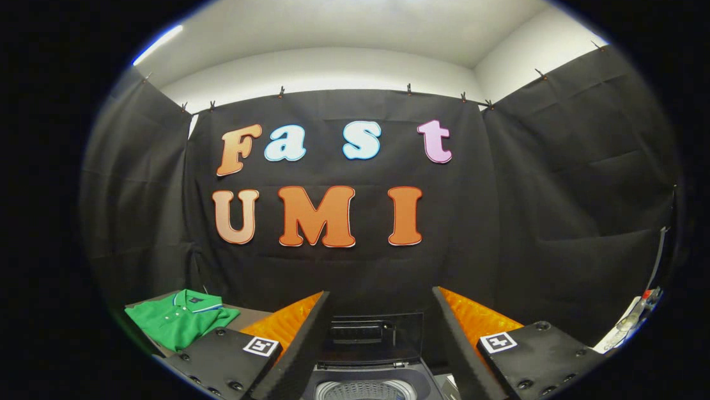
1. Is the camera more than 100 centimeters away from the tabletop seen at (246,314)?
no
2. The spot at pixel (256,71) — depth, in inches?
56.7 inches
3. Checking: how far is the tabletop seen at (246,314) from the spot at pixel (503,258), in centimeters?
118.4 centimeters
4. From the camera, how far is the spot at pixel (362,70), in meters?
1.509 meters
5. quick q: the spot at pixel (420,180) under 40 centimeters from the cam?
no
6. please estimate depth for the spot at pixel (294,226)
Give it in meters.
0.979 meters
